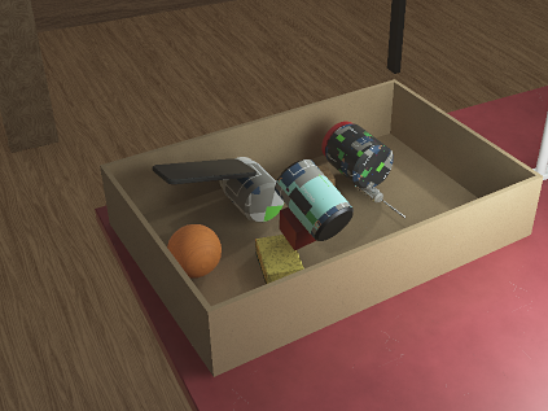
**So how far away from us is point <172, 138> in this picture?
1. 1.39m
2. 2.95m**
2.

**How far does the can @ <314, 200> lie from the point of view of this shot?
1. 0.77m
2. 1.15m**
2.

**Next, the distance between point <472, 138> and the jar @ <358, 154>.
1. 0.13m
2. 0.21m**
2.

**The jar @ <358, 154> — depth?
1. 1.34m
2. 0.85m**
1.

